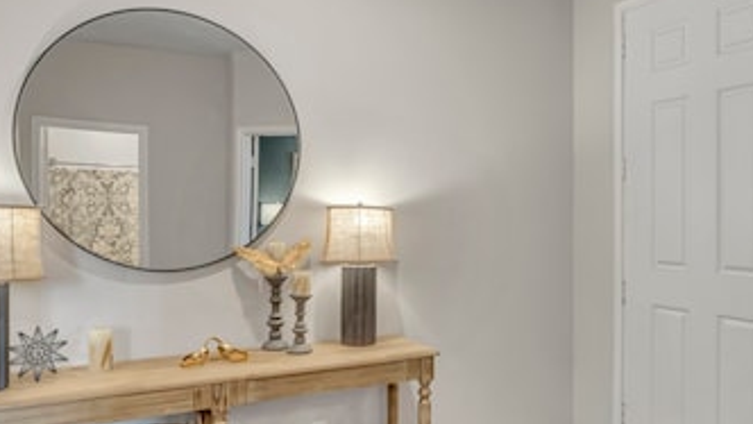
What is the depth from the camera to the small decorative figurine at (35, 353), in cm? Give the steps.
Edge pixels: (10, 356), (68, 356)
Physical span across the view ≈ 19.3 cm
Apparent span = 68 − 10 = 58 px
Focal length ≈ 660 px
Distance from the camera = focal length × physical span ÷ apparent span = 660 × 19.3 ÷ 58 = 219.6 cm
